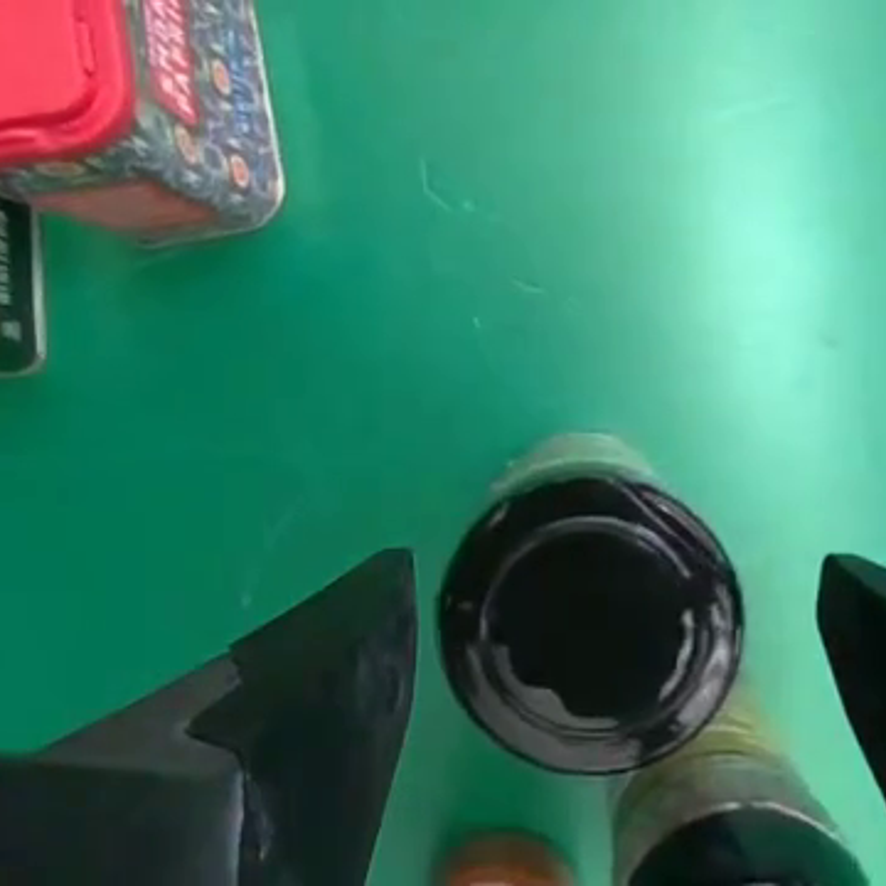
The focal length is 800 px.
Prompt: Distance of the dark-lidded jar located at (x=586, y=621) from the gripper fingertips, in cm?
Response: about 0.8 centimetres

